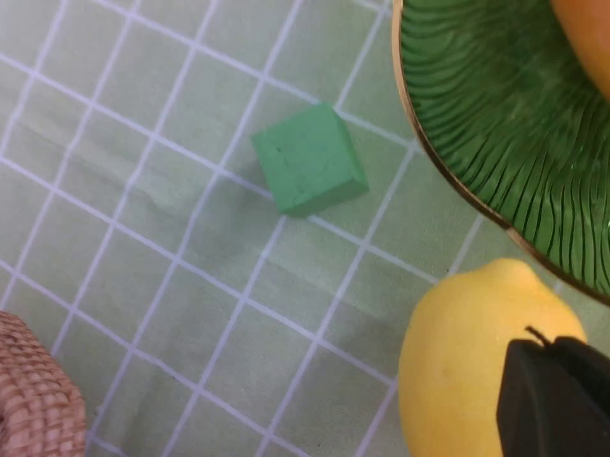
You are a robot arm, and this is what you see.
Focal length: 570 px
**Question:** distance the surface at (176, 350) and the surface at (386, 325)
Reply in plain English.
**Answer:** The actual distance between the surface at (176, 350) and the surface at (386, 325) is close to 10.6cm.

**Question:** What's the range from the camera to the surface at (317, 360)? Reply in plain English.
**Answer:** As far as I can tell, the surface at (317, 360) is 26.3cm from the camera.

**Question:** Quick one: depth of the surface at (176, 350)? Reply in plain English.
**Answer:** The range from the camera to the surface at (176, 350) is 28.5cm.

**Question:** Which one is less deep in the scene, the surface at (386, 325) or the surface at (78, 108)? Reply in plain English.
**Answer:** Between the surface at (386, 325) and the surface at (78, 108), the one closer to the camera is the surface at (386, 325).

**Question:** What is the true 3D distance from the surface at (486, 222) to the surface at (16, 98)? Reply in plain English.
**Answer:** The straight-line distance between the surface at (486, 222) and the surface at (16, 98) is 26.3cm.

